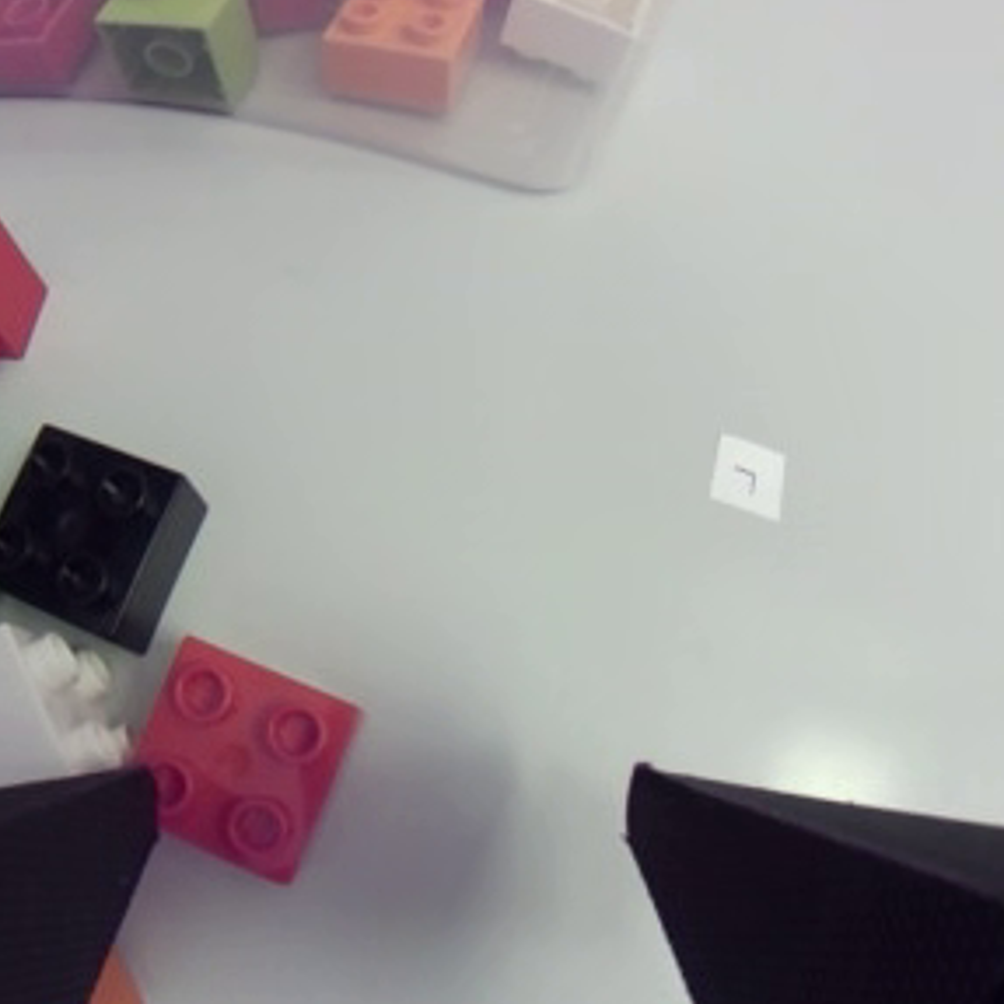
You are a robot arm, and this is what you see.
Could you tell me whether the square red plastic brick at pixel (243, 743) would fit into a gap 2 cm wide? Nope.
